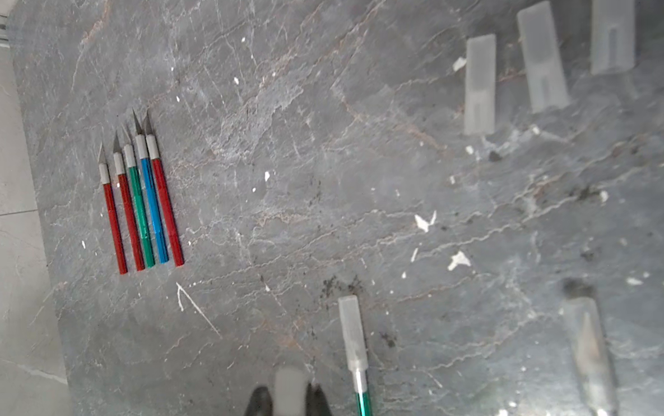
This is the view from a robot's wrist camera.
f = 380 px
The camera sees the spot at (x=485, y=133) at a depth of 18.5 cm.
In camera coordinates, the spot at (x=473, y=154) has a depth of 18.9 cm.
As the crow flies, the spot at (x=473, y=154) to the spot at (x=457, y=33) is 5.4 cm.
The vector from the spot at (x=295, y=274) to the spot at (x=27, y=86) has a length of 51.1 cm.
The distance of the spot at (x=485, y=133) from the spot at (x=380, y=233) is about 7.4 cm.
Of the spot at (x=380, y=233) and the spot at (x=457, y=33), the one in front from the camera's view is the spot at (x=457, y=33).
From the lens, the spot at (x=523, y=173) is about 18.0 cm away.
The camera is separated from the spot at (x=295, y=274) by 26.2 cm.
